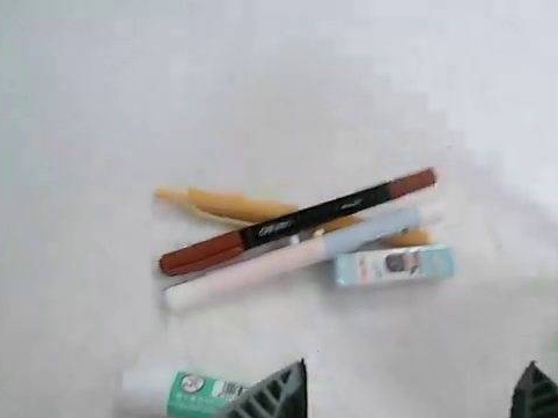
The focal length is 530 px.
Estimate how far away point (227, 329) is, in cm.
23.6
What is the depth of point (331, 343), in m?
0.241
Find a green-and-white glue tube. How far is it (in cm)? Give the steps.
Location: (185, 394)
Opposite edges: (177, 417), (185, 369)
Span in pixels = √((185 - 177)² + (417 - 369)²) = 49 px
True span ≈ 1.9 cm
Depth = focal length · true span / span in pixels = 530 · 1.9 / 49 = 20.6 cm
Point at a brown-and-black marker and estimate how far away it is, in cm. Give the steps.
Location: (213, 251)
Opposite edges: (161, 269), (436, 175)
Span in pixels = √((436 - 161)² + (269 - 175)²) = 291 px
True span ≈ 13.5 cm
Depth = focal length · true span / span in pixels = 530 · 13.5 / 291 = 24.6 cm
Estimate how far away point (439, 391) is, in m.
0.243
